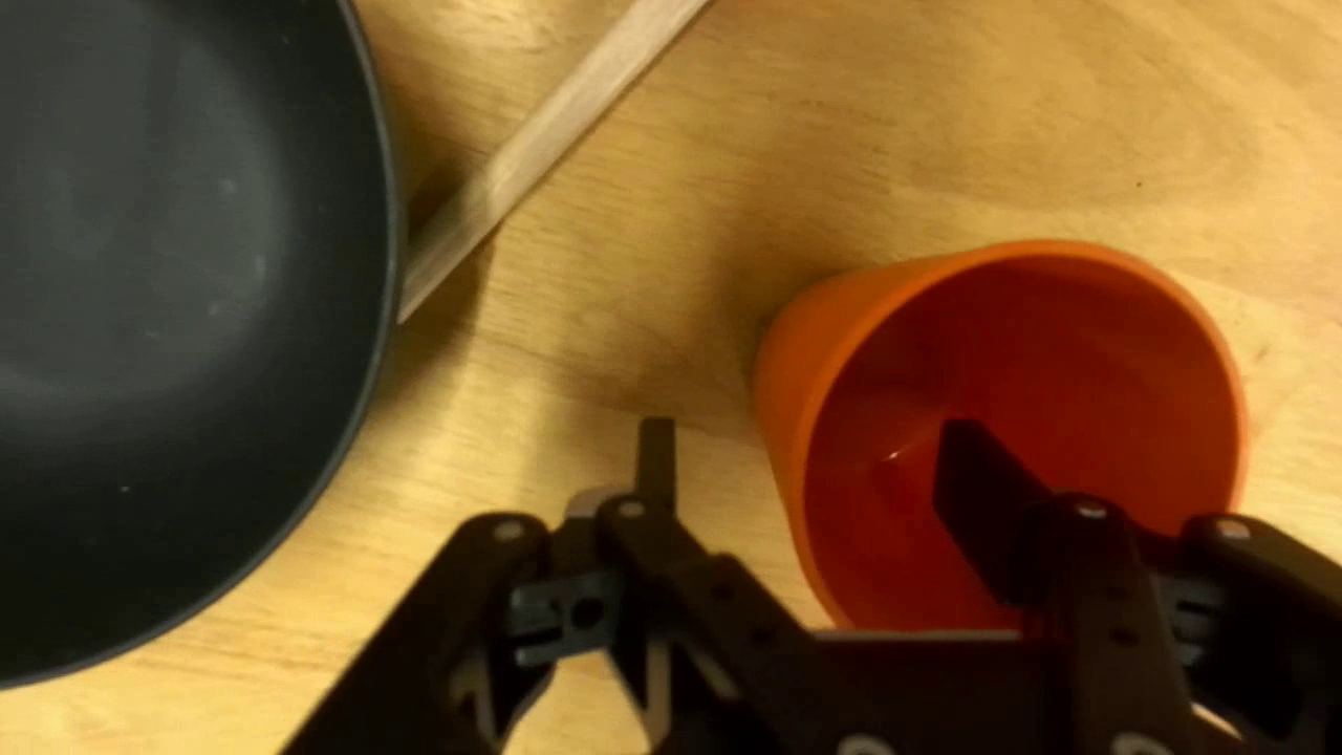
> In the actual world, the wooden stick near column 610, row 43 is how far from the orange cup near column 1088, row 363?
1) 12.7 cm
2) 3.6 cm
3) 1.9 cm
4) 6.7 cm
1) 12.7 cm
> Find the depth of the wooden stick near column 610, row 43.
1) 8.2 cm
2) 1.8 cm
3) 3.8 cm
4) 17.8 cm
4) 17.8 cm
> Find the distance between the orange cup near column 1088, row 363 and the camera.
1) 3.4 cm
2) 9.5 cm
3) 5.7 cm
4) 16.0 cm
4) 16.0 cm
